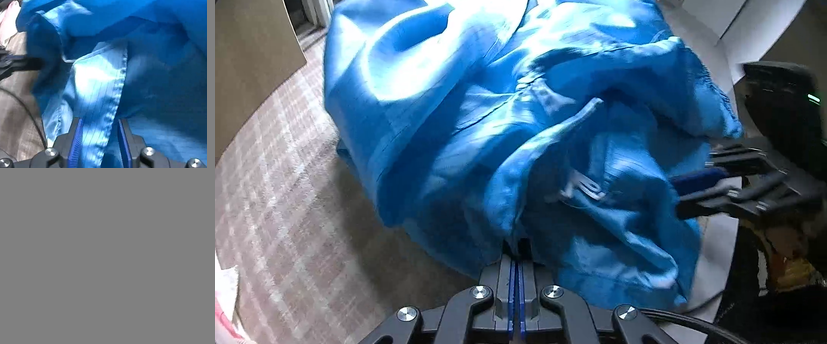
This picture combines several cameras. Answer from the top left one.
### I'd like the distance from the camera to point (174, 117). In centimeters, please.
Approx. 12.2 centimeters.

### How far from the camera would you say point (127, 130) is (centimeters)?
Approx. 10.1 centimeters.

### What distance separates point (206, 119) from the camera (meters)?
Approx. 0.110 meters.

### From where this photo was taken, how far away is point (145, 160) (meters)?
Approx. 0.073 meters.

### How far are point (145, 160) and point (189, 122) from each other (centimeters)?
Approx. 6.6 centimeters.

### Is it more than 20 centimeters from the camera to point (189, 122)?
No.

